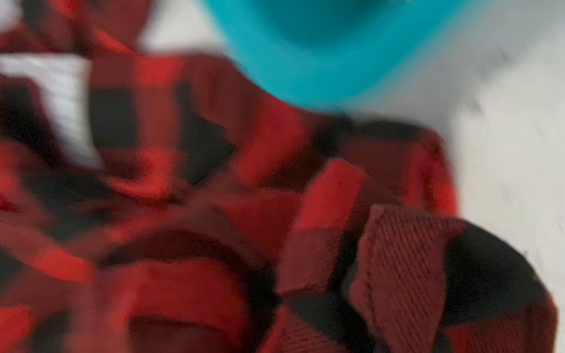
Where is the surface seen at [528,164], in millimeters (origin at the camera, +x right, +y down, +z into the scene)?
(104, -3, 170)

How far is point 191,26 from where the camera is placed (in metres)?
0.29

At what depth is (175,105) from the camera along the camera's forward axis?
287mm

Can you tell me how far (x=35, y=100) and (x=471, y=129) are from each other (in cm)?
28.9

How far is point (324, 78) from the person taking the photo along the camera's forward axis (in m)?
0.11

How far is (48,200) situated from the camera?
31.0 centimetres

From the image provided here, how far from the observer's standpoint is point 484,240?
0.09m

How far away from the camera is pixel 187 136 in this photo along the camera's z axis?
11.29 inches

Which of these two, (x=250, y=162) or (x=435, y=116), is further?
(x=250, y=162)

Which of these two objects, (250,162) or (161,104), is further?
(161,104)

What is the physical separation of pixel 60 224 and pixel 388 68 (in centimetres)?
26.0

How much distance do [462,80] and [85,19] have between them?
257mm

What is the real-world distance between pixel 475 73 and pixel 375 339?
13.3 centimetres

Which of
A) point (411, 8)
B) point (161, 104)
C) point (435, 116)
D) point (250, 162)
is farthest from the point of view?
point (161, 104)

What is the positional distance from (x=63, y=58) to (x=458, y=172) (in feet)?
0.87

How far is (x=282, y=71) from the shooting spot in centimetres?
11.3

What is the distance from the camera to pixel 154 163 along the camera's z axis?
30.7cm

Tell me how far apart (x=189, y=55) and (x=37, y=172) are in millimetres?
118

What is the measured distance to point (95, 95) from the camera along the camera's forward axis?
320mm

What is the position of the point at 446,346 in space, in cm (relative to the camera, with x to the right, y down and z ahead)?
(3.3, 3.2, 8.8)

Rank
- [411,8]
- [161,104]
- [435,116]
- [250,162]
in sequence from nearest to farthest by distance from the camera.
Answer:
[411,8] → [435,116] → [250,162] → [161,104]

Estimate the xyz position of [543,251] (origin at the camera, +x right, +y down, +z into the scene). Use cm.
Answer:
(11.0, 3.1, 17.1)
